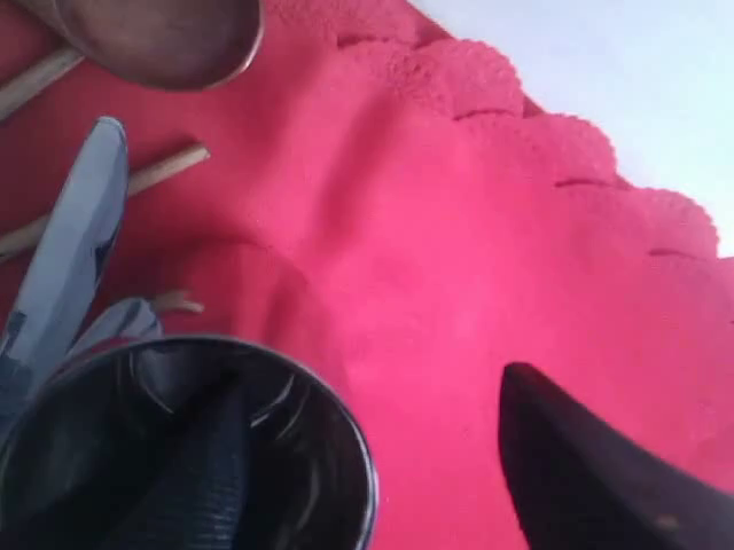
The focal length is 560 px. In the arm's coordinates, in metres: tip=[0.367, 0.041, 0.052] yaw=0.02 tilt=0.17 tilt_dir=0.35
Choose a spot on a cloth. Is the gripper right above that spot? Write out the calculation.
Cloth: pixel (388, 222)
Spot straight below the gripper: (336, 302)
Gap right in the picture: about 0.016 m
Gap up in the picture: about 0.026 m
Picture right, in the arm's axes = (cos(yaw), sin(yaw)) = (cos(0.02), sin(0.02)) = (1.000, 0.020)
Picture up, in the arm's axes = (-sin(yaw), cos(yaw)) = (-0.020, 1.000)
Move = gap right * picture right + gap up * picture up = 0.016 * (1.000, 0.020) + 0.026 * (-0.020, 1.000) = (0.015, 0.026) m
Target = tip + move = (0.367, 0.041) + (0.015, 0.026) = (0.382, 0.067) m
Length of the move = sqrt(0.015^2 + 0.026^2) = 0.030 m
Lined up (within 0.02 m)? 0.030 >= 0.02, so no
